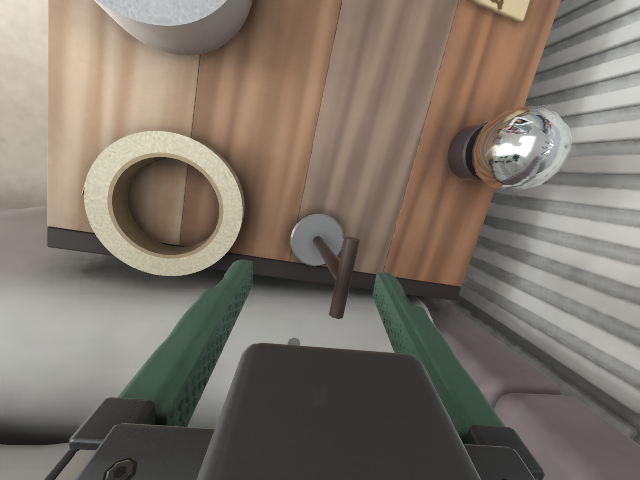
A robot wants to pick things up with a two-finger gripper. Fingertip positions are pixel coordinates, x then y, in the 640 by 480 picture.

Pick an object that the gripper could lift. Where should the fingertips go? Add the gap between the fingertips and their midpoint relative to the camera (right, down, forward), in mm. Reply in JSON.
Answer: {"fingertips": [[129, 123], [159, 176]], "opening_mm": 43, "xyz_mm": [-138, -70, 220]}

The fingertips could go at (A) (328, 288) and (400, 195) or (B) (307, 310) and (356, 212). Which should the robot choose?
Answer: B

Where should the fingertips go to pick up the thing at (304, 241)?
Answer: [[289, 285], [377, 242]]

